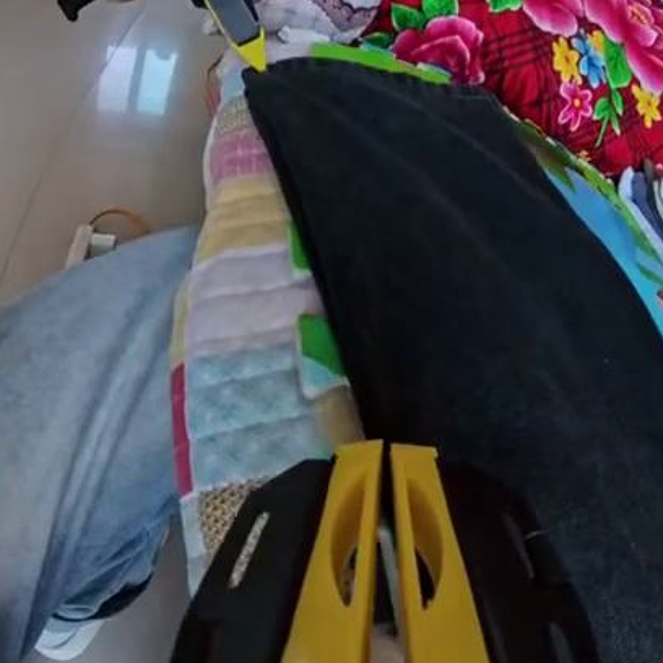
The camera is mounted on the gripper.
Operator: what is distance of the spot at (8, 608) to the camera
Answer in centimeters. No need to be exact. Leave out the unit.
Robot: 32
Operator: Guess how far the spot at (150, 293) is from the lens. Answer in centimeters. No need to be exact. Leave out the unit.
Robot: 46
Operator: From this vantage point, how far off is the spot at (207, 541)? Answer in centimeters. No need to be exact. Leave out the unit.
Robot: 25
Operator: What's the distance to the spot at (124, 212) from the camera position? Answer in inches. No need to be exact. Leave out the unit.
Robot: 50
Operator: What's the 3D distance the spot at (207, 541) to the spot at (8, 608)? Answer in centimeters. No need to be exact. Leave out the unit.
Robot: 27
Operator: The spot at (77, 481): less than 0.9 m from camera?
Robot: Yes.
